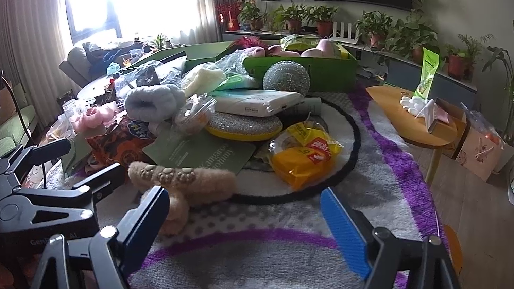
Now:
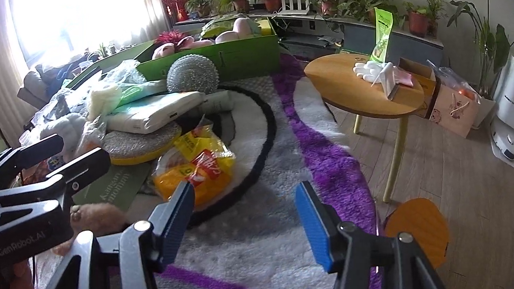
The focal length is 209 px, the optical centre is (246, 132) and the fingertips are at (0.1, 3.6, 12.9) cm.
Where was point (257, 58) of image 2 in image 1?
[337, 77]
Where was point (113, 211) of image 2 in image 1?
[231, 178]
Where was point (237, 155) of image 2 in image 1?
[341, 146]
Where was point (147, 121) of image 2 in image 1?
[268, 105]
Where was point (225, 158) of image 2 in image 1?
[336, 146]
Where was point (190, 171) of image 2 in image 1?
[308, 151]
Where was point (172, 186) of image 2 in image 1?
[294, 161]
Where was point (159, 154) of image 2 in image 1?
[271, 137]
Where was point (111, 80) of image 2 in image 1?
[221, 64]
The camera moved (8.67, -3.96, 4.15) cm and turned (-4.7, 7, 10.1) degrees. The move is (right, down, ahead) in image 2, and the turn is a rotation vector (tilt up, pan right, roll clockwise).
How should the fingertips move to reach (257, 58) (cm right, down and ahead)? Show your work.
Same point in image 1: (337, 77)
Lens distortion: too large to triangulate
Depth ≈ 31.9 cm
Right of the camera ≈ 1.7 cm
Down from the camera ≈ -11.7 cm
From the fingertips = (right, down, depth) - fingertips = (1.7, -11.7, 31.9) - (0.1, 3.6, 12.9) = (1.6, -15.3, 19.0) cm
If I closed now, would that point be between the fingertips? no
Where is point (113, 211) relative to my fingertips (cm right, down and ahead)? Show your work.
Same point in image 1: (231, 178)
Lens distortion: too large to triangulate
Depth ≈ 14.5 cm
Right of the camera ≈ -11.6 cm
Down from the camera ≈ 6.9 cm
From the fingertips = (right, down, depth) - fingertips = (-11.6, 6.9, 14.5) - (0.1, 3.6, 12.9) = (-11.7, 3.3, 1.6) cm
If I closed now, would that point be between the fingertips? no
